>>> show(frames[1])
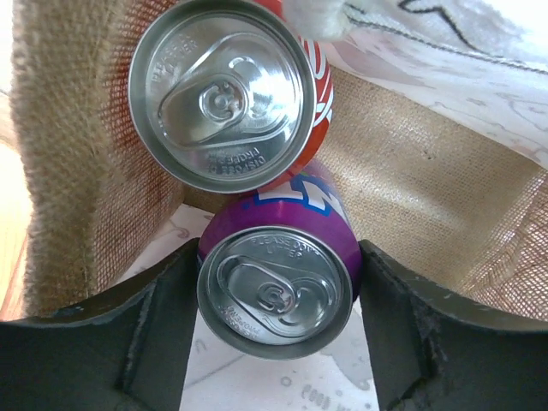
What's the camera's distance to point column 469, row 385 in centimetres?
Looks like 6.0 centimetres.
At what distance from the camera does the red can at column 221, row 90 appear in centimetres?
It's roughly 9.1 centimetres from the lens.
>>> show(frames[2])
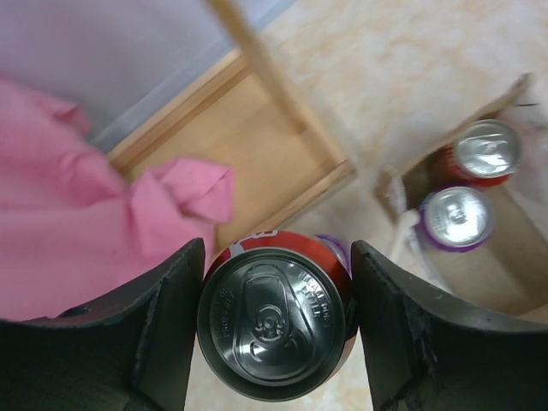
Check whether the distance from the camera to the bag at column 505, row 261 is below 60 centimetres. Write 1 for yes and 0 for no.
1
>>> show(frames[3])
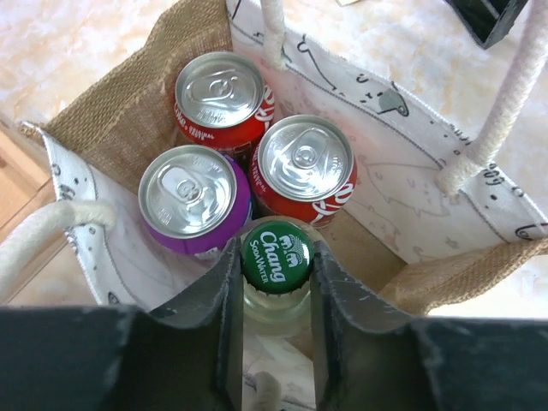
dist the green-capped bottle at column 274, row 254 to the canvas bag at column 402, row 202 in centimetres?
The distance is about 13.4 centimetres.
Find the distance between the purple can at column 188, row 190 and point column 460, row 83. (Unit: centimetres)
Looks like 30.6 centimetres.
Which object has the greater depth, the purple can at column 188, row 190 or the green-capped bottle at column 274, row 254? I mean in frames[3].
Probably the purple can.
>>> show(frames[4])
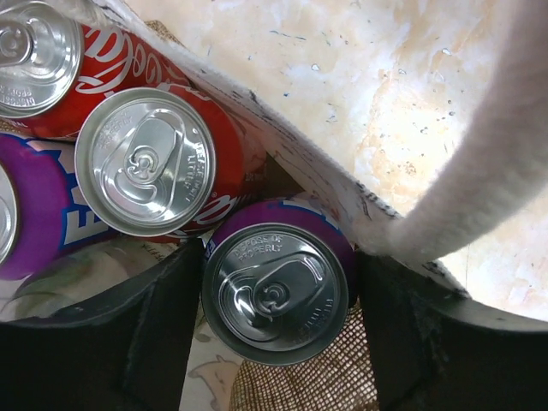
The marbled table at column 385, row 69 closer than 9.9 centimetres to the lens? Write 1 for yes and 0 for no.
0
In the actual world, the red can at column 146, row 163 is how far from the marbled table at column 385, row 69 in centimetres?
About 17.0 centimetres.
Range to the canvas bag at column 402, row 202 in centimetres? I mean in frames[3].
22.0 centimetres from the camera.
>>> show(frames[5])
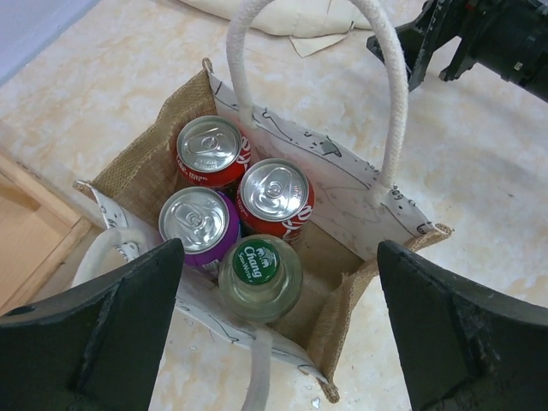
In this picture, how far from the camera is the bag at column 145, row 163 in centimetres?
The camera is 26.1 centimetres from the bag at column 145, row 163.
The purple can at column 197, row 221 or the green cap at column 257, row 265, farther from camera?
The purple can sits farther back.
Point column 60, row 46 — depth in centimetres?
It's roughly 46.1 centimetres from the lens.
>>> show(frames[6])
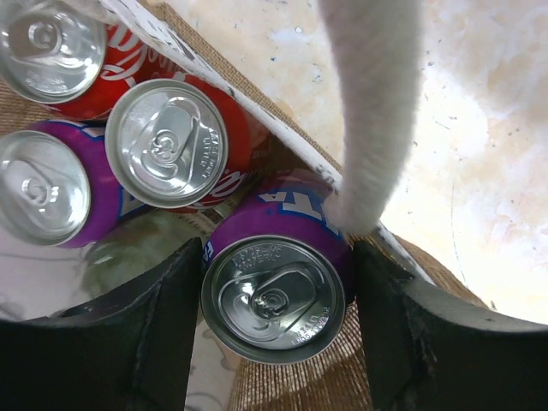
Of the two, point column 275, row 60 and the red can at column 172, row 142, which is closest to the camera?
The red can at column 172, row 142 sits closer.
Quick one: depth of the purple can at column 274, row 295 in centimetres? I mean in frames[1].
I'd say 10.9 centimetres.
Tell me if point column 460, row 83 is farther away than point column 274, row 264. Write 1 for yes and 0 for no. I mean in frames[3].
1
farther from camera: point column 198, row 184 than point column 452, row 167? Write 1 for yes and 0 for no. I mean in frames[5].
0
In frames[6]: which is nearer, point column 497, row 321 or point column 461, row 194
That would be point column 497, row 321.
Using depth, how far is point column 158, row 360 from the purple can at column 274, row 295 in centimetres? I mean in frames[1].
Roughly 3.9 centimetres.
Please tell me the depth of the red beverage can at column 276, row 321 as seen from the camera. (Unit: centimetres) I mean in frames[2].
Its depth is about 11.8 centimetres.
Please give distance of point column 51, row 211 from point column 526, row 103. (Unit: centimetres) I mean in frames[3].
Straight line: 41.0 centimetres.
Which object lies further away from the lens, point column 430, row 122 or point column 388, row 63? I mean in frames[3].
Farther: point column 388, row 63
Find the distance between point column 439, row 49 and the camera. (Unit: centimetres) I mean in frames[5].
Around 45.6 centimetres.
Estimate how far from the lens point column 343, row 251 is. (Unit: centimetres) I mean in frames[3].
Estimated at 28.6 centimetres.
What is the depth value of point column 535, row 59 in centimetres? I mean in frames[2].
Its depth is about 39.9 centimetres.
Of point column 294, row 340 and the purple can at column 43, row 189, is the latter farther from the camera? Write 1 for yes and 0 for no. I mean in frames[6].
1
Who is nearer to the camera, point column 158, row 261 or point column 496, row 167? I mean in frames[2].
That's point column 496, row 167.
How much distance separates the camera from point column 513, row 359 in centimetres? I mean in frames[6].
Approximately 4.9 centimetres.
